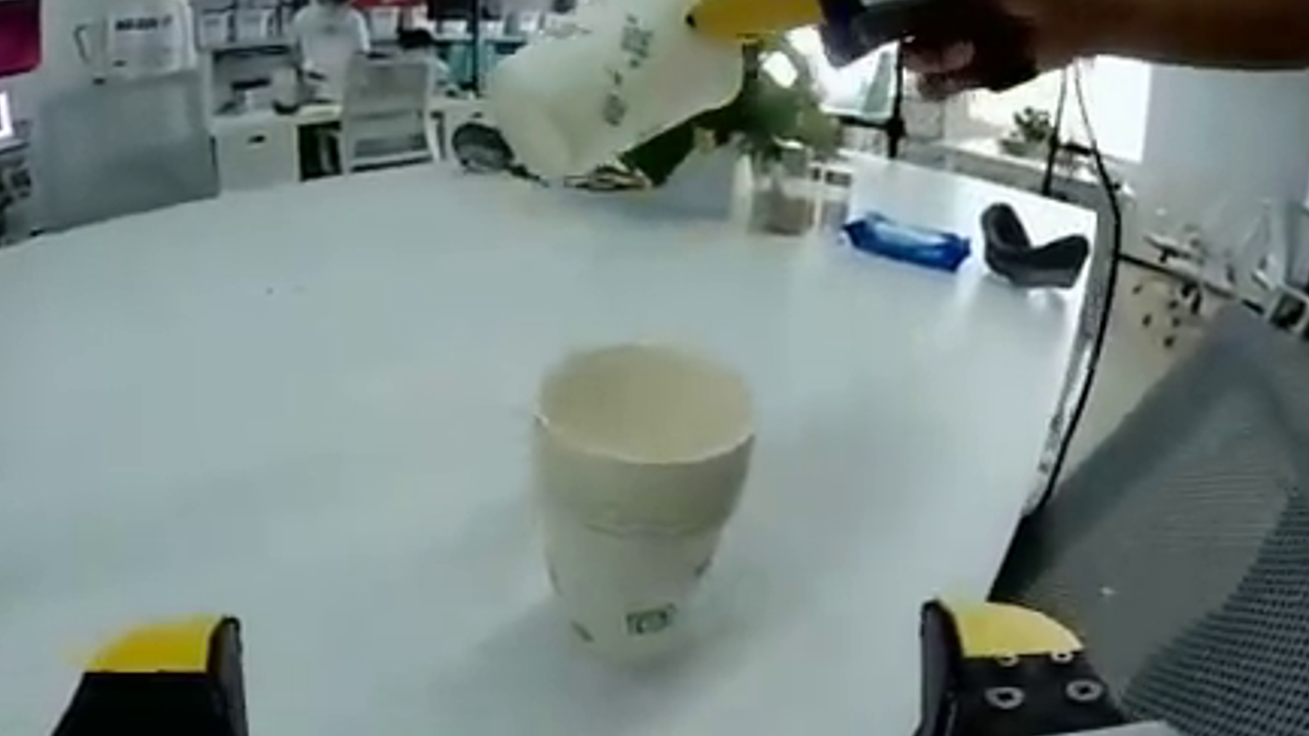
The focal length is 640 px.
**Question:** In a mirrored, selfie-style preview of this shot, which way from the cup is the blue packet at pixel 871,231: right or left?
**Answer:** left

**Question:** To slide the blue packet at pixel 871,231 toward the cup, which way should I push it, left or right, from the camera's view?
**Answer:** left

